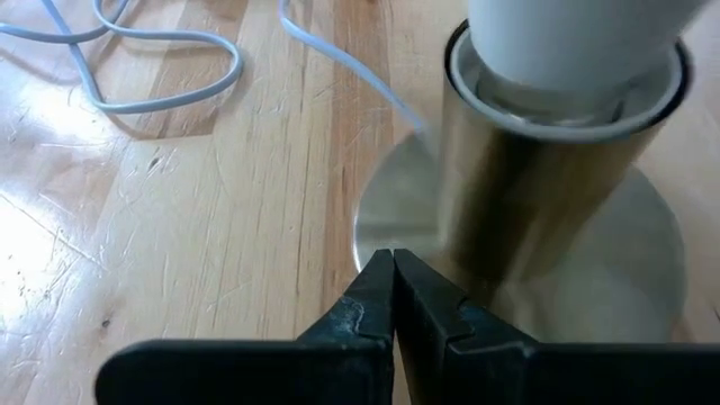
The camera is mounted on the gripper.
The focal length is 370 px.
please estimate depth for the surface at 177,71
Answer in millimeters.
205 mm.
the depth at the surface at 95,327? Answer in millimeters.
135 mm.
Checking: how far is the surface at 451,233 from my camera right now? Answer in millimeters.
114 mm.
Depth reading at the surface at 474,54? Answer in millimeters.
76 mm.
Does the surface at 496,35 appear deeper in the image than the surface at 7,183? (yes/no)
No.
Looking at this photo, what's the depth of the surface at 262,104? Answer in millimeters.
184 mm.
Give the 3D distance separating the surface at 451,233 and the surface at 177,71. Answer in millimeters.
182 mm.
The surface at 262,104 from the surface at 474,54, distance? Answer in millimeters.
132 mm.
